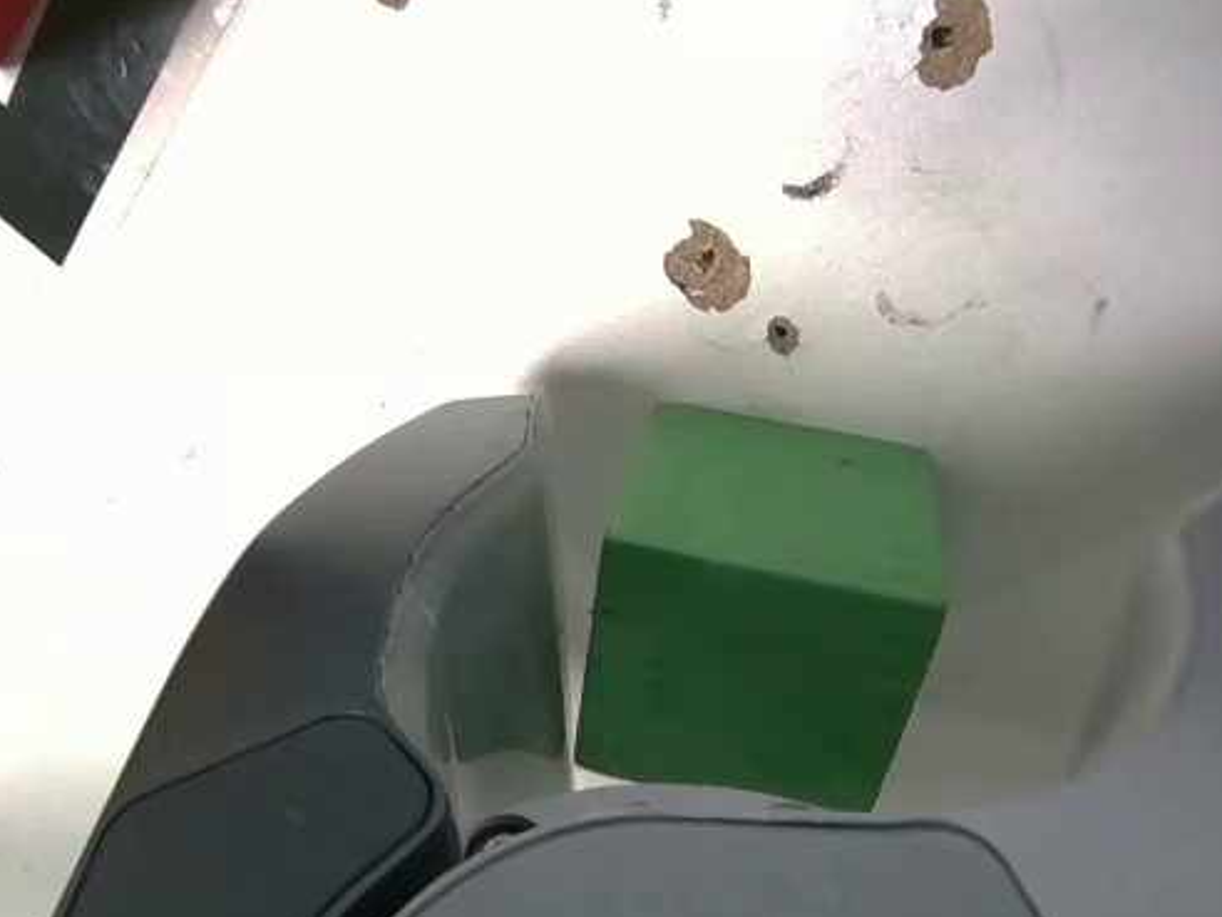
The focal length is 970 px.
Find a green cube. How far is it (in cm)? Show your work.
Pixel: (773, 575)
Edge pixels: (599, 581), (934, 642)
Span in pixels = sqrt((934 - 599)^2 + (642 - 581)^2) = 341 px
True span: about 3.9 cm
Distance = focal length * true span / span in pixels = 970 * 3.9 / 341 = 11.1 cm
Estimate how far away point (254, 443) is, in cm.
17.2
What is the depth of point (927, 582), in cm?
11.2
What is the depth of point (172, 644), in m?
0.205
